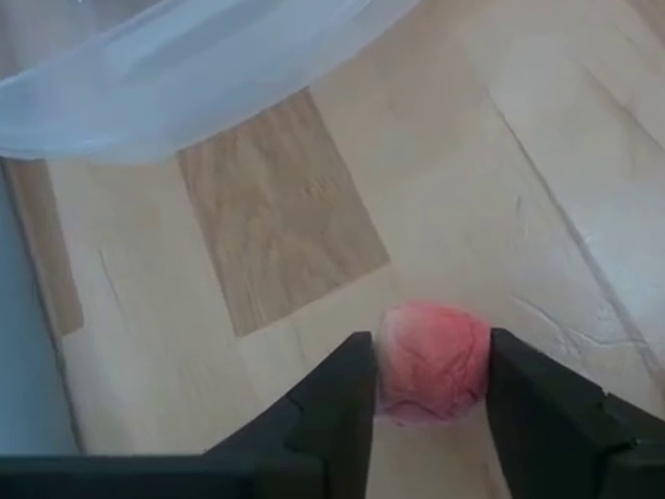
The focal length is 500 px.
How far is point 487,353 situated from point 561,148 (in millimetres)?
59

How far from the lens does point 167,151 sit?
0.159m

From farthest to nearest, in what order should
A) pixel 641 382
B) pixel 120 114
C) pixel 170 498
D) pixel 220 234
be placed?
pixel 220 234
pixel 120 114
pixel 641 382
pixel 170 498

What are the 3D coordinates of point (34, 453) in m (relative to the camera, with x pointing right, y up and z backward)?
(-0.075, -0.052, -0.133)

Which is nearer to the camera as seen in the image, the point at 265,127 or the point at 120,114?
the point at 120,114

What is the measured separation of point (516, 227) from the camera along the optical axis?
121 millimetres

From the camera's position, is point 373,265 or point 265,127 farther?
point 265,127

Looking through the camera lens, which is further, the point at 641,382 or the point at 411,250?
the point at 411,250

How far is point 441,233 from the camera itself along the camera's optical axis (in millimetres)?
126

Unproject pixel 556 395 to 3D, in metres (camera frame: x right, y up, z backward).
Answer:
(0.033, -0.021, -0.070)

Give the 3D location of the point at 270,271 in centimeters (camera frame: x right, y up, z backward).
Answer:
(-1.7, -0.6, -13.9)

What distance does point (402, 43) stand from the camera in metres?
0.146

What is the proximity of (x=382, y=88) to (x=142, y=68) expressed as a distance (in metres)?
0.062

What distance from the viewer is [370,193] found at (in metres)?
0.136

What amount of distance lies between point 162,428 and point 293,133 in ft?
0.292

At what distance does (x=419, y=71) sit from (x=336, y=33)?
2.5 cm

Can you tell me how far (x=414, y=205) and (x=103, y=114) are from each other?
0.078 metres

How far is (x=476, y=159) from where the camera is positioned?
12.9 cm

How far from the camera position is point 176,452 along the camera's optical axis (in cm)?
13.3

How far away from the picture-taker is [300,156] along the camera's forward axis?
146 mm

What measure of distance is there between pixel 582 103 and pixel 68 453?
0.161 meters

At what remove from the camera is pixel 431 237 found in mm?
127

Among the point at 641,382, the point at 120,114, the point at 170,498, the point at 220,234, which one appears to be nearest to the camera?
the point at 170,498
